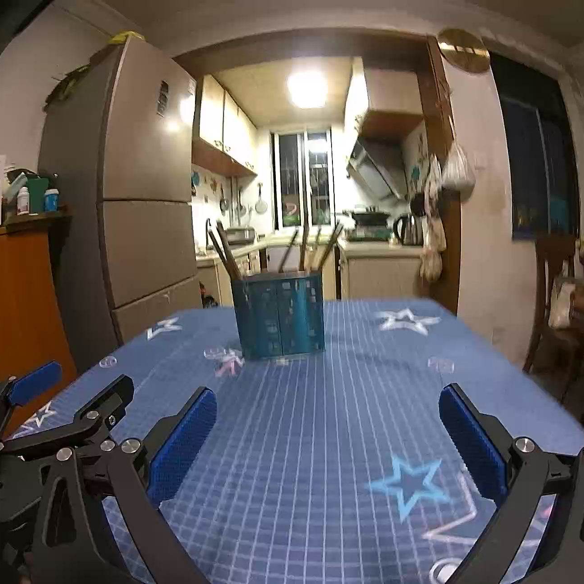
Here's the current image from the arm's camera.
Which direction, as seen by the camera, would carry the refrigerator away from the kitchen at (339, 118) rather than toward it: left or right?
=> left
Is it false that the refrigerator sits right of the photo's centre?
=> yes
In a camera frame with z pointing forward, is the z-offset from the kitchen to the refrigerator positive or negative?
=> negative
